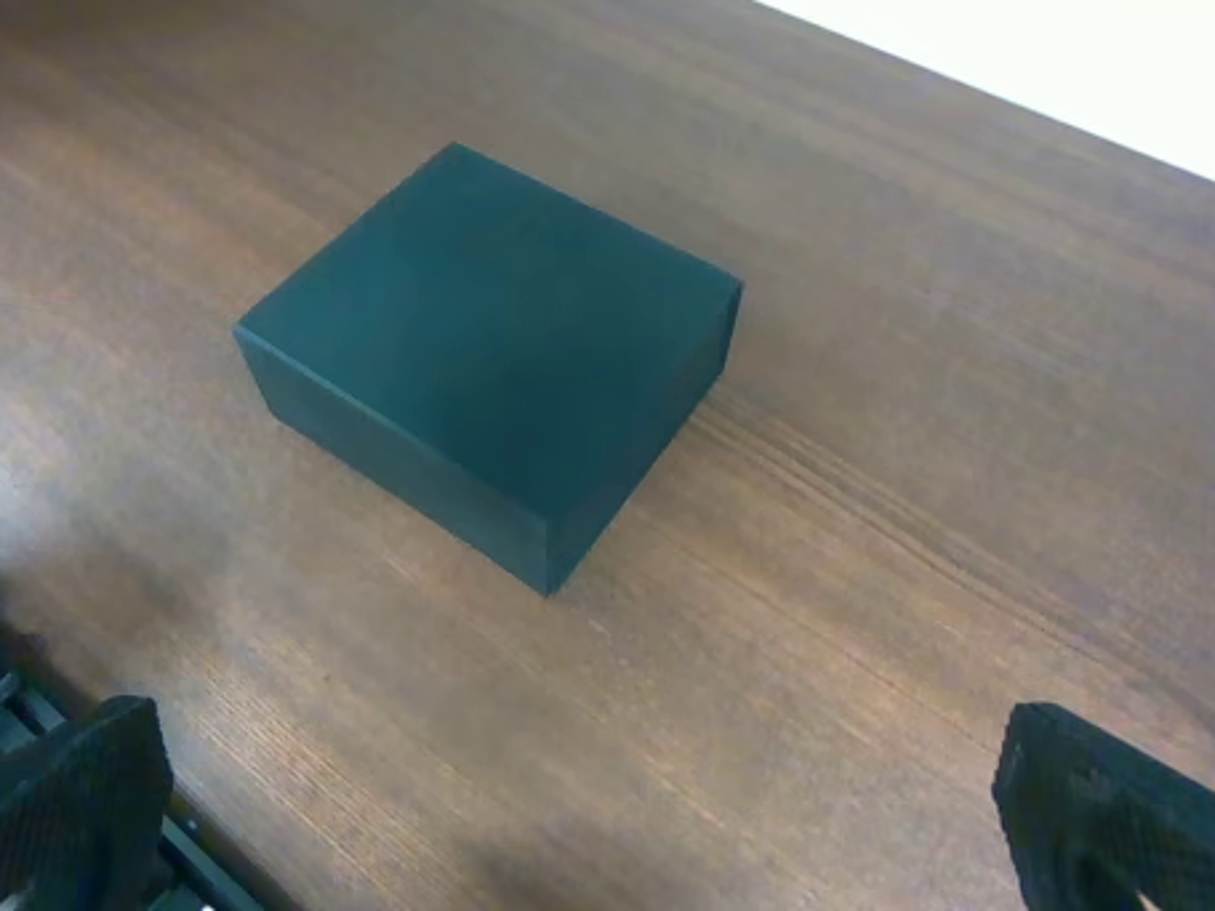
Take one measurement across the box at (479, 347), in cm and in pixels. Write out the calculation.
Actual span ≈ 19.5 cm
Edges: (387, 486), (577, 201)
Span in pixels = sqrt((577 - 387)^2 + (486 - 201)^2) = 343 px
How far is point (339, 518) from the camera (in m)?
0.481
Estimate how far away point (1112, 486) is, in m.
0.496
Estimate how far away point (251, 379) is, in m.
0.533
